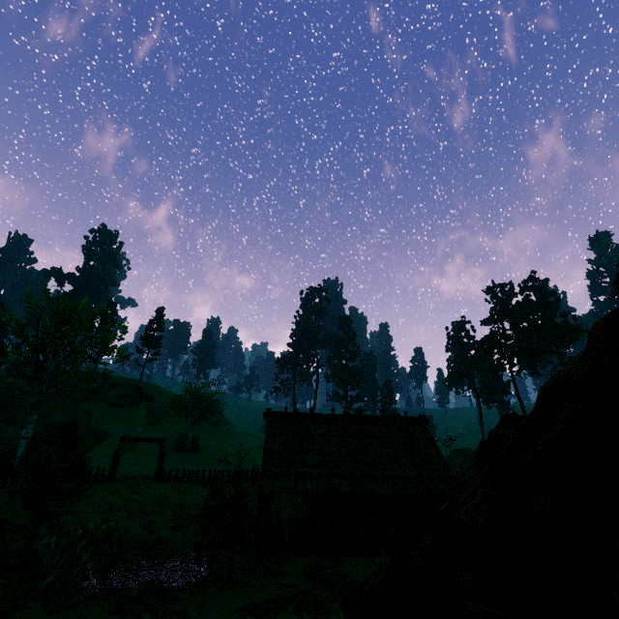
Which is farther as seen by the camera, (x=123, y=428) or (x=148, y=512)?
(x=123, y=428)

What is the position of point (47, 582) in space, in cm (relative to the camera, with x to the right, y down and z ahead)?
(-1009, 1054, 1194)

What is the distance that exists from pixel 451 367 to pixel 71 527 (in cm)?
6665

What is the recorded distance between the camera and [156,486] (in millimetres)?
26844

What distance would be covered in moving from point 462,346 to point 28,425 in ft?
230

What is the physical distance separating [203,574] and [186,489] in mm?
13686

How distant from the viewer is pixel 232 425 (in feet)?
230

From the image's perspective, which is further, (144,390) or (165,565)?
(144,390)

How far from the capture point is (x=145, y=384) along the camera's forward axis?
60.3 m

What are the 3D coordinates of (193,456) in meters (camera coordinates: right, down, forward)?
(-16.27, 20.76, 43.56)

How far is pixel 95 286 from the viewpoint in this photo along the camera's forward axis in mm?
79062

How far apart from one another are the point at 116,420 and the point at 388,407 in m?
56.3

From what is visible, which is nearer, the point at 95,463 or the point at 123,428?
the point at 95,463

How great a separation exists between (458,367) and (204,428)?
2181 inches

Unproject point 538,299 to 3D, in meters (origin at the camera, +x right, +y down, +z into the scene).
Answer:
(48.69, -2.16, 65.88)

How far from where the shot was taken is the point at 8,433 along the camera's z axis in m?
37.6

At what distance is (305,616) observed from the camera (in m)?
8.63

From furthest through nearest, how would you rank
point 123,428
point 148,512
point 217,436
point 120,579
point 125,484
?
point 217,436
point 123,428
point 125,484
point 148,512
point 120,579

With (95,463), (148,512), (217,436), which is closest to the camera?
(148,512)

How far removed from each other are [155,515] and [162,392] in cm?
4206

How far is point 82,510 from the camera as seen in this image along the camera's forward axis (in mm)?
20938

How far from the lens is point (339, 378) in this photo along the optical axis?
7375 cm

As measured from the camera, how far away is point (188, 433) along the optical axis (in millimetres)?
47781
